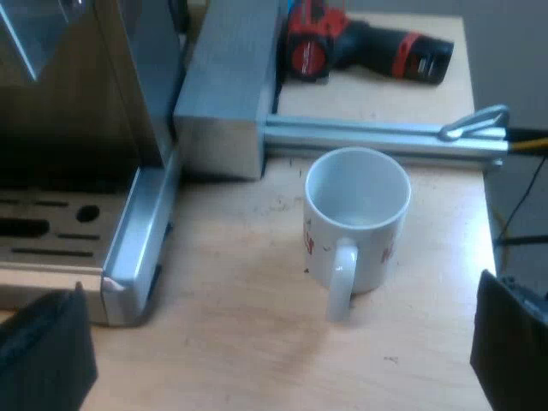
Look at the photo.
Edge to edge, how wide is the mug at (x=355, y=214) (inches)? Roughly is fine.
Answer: Close to 3 inches.
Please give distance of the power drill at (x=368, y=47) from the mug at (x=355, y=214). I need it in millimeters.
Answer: ~249 millimeters
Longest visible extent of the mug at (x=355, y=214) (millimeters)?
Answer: Best guess, 125 millimeters.
